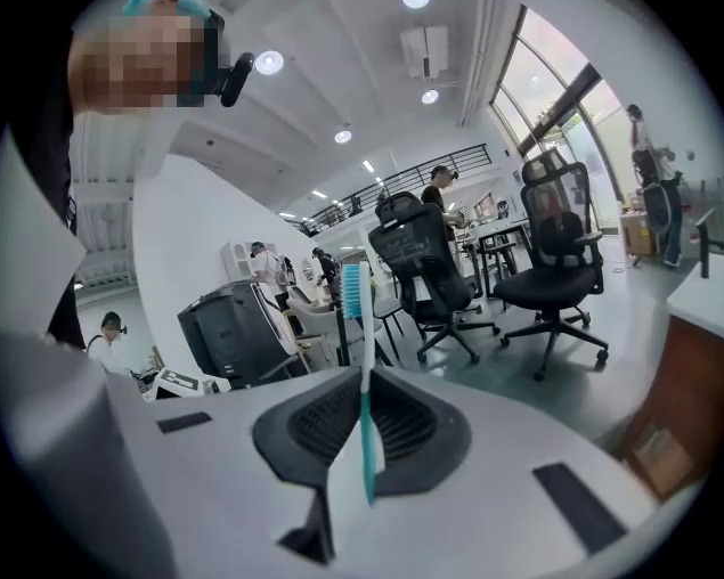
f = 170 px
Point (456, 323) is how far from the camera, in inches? approximately 49.4 in
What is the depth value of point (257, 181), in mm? approximately 5145 mm
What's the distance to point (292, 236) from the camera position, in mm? approximately 4010 mm
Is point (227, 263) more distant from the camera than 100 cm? yes
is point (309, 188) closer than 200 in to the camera no
